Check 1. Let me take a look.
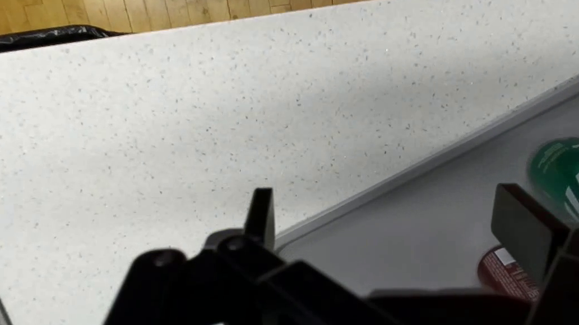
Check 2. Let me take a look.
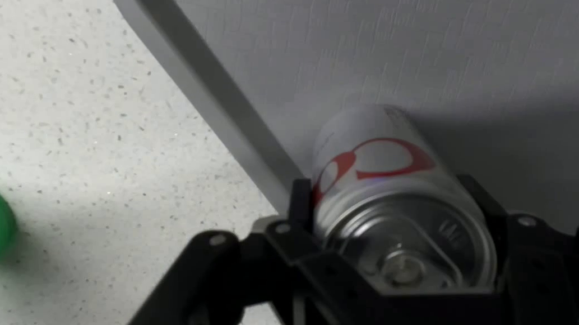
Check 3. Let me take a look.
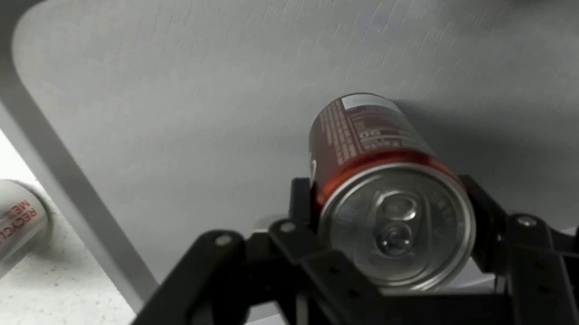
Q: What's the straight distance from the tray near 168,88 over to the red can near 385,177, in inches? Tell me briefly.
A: Estimated: 6.7 in.
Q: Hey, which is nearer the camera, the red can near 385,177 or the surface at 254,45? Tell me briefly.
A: Looks like the red can near 385,177.
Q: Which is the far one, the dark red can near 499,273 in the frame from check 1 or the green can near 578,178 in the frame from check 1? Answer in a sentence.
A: It would be the dark red can.
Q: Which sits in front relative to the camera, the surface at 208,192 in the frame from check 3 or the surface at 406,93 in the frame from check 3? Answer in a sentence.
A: The surface at 406,93 in the frame from check 3 is the nearer one.
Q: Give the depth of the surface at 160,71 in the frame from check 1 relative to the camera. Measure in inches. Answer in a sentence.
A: I'd estimate 14.2 in.
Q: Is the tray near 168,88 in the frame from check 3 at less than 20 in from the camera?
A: Yes.
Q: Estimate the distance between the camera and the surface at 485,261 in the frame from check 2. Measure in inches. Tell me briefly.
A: Approximately 5.1 in.
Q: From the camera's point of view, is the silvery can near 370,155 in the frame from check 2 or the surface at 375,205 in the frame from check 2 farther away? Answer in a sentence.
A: The silvery can near 370,155 in the frame from check 2 is the more distant one.
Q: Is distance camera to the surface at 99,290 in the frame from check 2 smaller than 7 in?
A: No.
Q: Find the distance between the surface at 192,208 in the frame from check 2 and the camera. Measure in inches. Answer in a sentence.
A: I'd estimate 9.6 in.
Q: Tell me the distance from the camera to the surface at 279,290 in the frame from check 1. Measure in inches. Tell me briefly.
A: Somewhere near 3.5 in.
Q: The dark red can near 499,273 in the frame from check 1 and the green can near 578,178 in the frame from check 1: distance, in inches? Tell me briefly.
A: Close to 4.5 in.
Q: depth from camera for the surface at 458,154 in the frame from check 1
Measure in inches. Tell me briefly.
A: About 14.3 in.
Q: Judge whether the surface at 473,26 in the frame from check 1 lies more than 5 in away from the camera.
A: Yes.
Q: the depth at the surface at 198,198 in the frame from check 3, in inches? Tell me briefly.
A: Close to 11.4 in.
